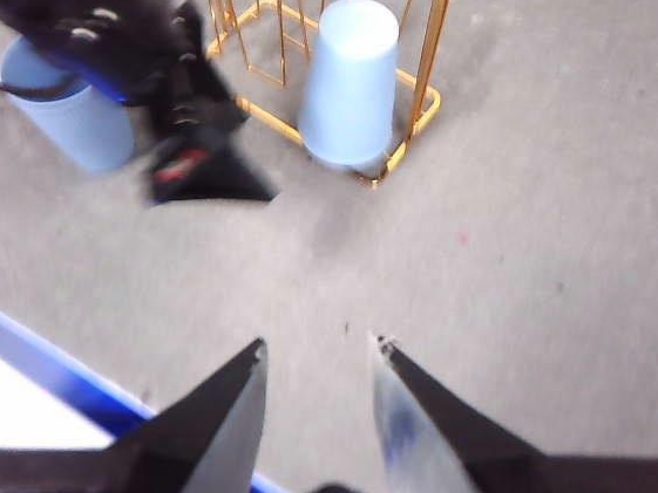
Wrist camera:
The z-distance from the camera to pixel column 393, row 199 is 48.5 centimeters.
The z-distance from the camera to pixel column 56, row 416 is 39.8 centimeters.
The z-distance from the camera to pixel column 157, row 247 is 45.6 centimeters.
The z-distance from the camera to pixel column 62, row 7 is 26.1 centimeters.
The z-distance from the camera to pixel column 74, row 173 is 48.3 centimeters.
The z-distance from the camera to pixel column 146, row 329 is 42.5 centimeters.
The camera sees pixel column 510, row 453 at a depth of 8.0 centimeters.
